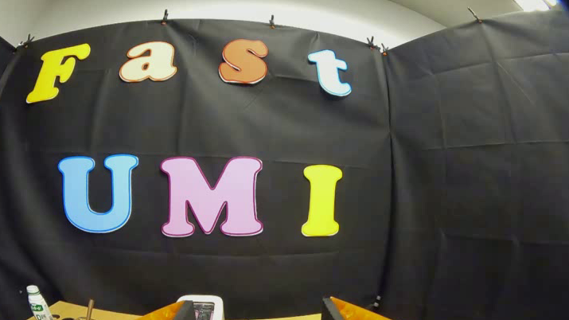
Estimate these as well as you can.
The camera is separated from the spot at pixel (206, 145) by 89.6 centimetres.
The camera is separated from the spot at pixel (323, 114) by 106.3 centimetres.
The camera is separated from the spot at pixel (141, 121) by 85.1 centimetres.
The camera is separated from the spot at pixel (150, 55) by 91.0 centimetres.
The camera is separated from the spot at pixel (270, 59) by 106.0 centimetres.
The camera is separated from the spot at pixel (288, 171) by 96.0 centimetres.
